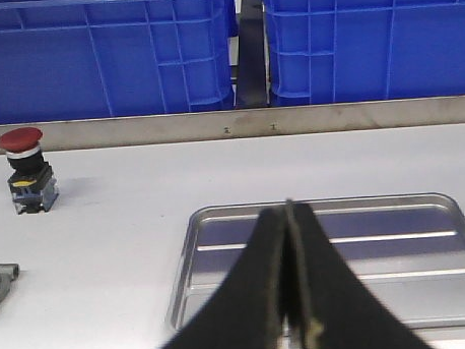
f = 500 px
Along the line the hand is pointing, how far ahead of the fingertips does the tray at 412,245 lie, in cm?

24.7 centimeters

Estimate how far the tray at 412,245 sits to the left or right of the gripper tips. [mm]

106 millimeters right

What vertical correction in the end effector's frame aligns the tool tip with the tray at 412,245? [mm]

179 millimeters down

